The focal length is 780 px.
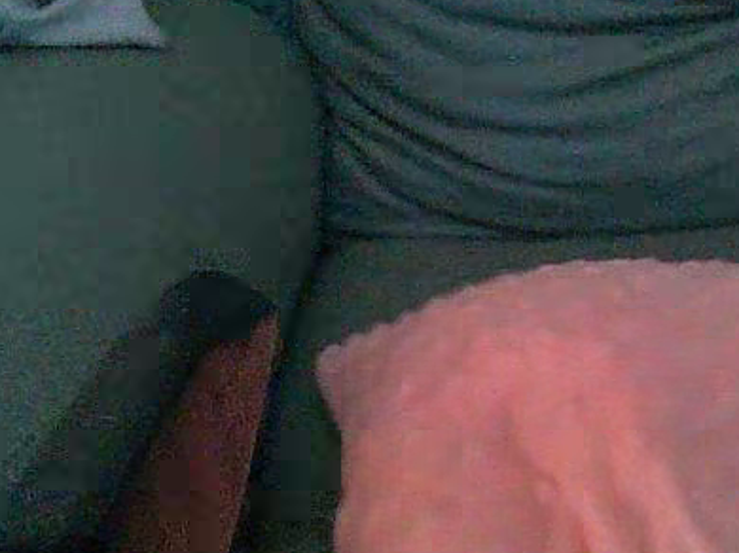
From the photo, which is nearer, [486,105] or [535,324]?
[535,324]

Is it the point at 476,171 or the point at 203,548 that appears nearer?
the point at 203,548

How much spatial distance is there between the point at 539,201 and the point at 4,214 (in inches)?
12.69

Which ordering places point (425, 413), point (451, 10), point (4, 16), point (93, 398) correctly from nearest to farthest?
point (93, 398) → point (425, 413) → point (4, 16) → point (451, 10)

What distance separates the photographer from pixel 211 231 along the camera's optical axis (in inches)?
13.38

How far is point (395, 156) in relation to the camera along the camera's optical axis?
1.678 ft

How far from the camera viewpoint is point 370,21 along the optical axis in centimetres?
50.1

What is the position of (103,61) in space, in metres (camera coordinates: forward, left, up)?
(0.388, 0.127, 0.104)

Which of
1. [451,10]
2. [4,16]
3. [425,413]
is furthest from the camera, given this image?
[451,10]

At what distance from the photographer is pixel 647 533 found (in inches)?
6.75

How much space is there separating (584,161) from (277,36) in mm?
221

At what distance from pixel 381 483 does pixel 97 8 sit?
0.311 metres

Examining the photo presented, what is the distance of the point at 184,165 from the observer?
35.3 centimetres

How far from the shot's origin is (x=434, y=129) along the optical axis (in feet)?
1.632

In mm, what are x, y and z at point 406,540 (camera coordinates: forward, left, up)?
(198, -10, -68)

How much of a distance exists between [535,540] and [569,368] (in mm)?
57

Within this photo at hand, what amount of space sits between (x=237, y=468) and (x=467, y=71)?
429 millimetres

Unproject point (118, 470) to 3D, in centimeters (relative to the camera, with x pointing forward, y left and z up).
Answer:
(6.6, 2.0, -1.6)

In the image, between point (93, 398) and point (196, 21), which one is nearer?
point (93, 398)

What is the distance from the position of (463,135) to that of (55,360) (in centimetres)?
32.0

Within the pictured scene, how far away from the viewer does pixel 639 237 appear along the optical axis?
0.494 m

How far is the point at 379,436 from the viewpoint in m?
0.235

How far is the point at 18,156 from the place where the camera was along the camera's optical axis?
0.300m
